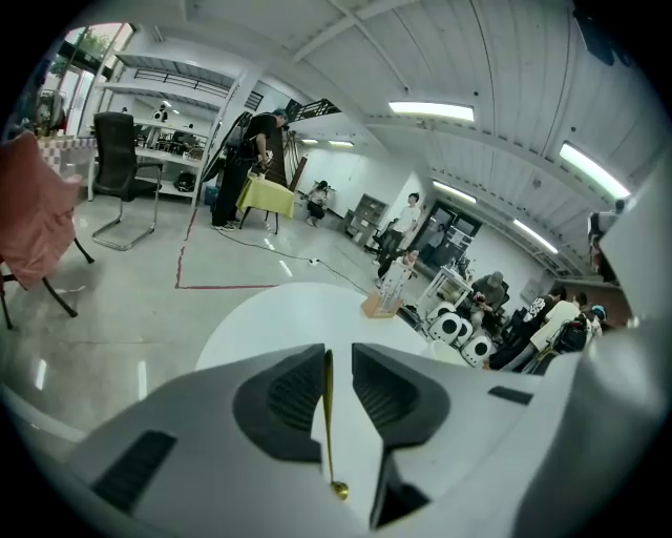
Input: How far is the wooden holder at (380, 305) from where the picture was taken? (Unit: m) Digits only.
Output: 0.36
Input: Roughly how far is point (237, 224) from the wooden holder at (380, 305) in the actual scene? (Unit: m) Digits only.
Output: 2.21
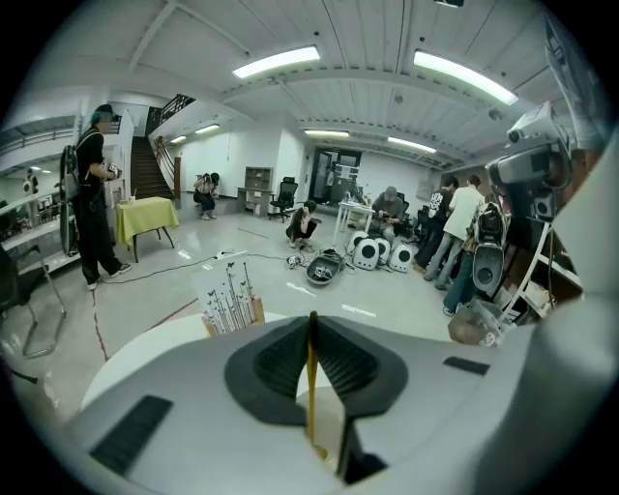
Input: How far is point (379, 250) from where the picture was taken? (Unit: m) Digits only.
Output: 2.08
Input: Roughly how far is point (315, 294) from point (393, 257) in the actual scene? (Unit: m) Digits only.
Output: 1.42
